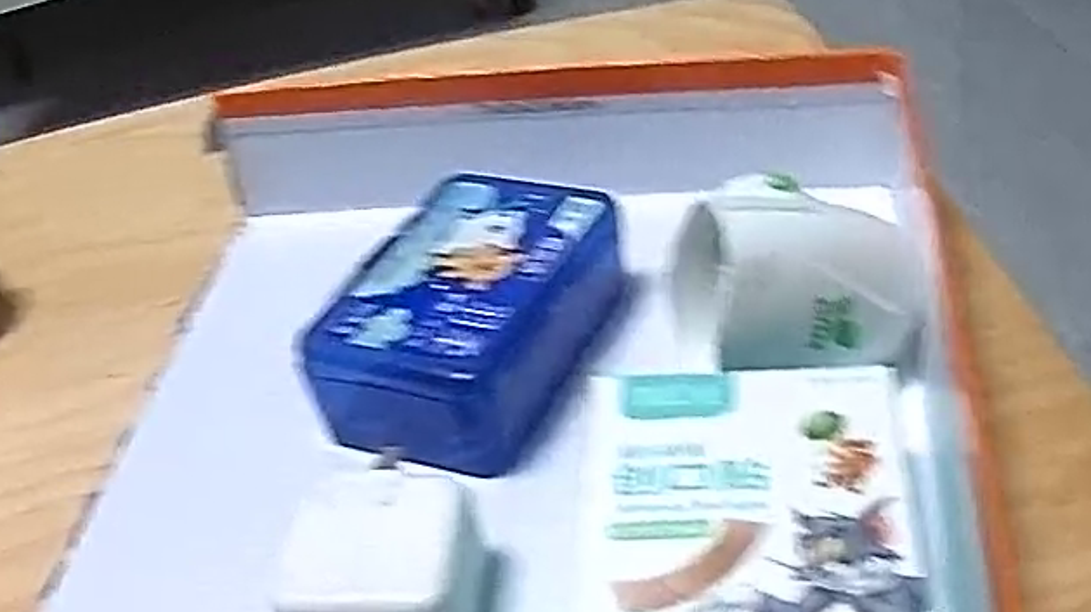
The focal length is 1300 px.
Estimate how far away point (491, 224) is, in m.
0.35
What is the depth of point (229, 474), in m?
0.33
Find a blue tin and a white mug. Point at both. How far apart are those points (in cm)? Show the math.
Blue tin: at (467, 330), depth ≈ 31.8 cm
White mug: at (797, 278), depth ≈ 30.6 cm
Gap across the image ≈ 8.0 cm
Depth gap = 31.8 - 30.6 = 1.2 cm
Straight-line distance = √(gap across the image² + depth gap²) = √(8.0² + 1.2²) = 8.1 cm
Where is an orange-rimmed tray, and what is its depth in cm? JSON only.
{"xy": [935, 338], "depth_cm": 29.9}
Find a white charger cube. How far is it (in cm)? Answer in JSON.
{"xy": [380, 572], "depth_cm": 26.1}
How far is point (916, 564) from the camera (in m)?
0.24
